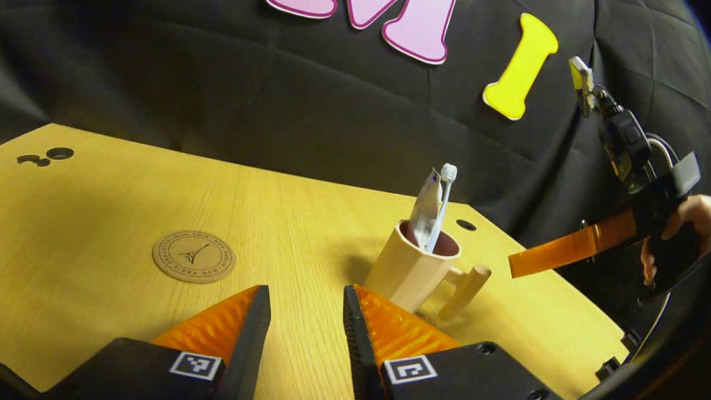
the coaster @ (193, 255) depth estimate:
26.2 cm
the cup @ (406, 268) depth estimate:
27.5 cm
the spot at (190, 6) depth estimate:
26.9 cm
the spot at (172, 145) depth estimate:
44.3 cm
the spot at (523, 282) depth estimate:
45.3 cm
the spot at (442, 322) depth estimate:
29.7 cm
